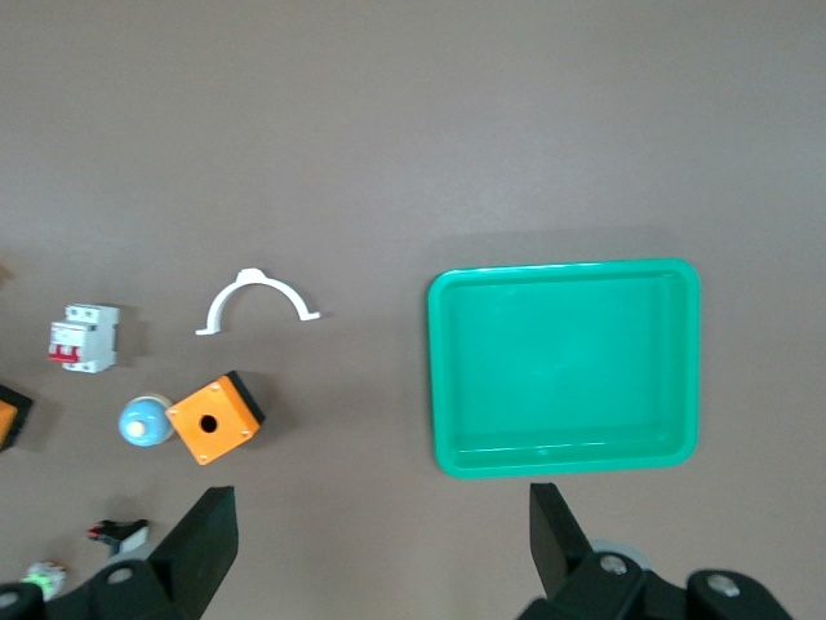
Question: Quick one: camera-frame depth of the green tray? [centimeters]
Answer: 63.3

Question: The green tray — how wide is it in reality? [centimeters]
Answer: 32.5

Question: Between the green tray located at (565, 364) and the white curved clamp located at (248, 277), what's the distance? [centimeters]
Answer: 40.9

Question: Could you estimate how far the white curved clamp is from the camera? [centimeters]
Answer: 60.3

